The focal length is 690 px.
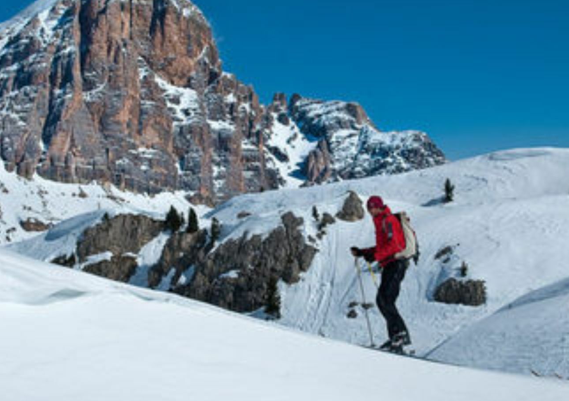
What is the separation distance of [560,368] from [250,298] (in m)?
39.4

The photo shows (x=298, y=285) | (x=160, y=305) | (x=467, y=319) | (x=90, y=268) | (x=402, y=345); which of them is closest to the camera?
(x=160, y=305)

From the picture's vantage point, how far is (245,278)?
5842 centimetres

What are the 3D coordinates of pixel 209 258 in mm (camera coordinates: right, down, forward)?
(-6668, 5142, 61902)

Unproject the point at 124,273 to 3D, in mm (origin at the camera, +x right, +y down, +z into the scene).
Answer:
(-16993, 7734, 73292)

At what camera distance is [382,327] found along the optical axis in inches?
1748

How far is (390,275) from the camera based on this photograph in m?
10.1

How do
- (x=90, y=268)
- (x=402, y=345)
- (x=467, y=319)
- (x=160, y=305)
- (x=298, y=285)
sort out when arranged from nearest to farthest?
1. (x=160, y=305)
2. (x=402, y=345)
3. (x=467, y=319)
4. (x=298, y=285)
5. (x=90, y=268)

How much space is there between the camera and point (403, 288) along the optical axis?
51518mm

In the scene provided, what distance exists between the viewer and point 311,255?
191 ft

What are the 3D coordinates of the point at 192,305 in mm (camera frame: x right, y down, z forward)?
(-970, 1103, 7321)

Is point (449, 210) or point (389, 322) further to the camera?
point (449, 210)

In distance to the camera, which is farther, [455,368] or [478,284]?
[478,284]

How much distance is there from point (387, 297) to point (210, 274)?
51.5m

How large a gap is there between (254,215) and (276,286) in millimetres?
15285

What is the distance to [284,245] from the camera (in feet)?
194

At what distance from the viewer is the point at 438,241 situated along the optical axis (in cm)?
5607

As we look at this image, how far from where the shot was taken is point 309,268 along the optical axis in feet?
188

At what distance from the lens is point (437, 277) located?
1987 inches

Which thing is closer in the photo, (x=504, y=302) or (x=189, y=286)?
(x=504, y=302)

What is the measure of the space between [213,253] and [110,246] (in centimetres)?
2075

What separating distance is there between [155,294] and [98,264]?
70.4m

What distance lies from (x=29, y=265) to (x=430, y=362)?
14.6 feet
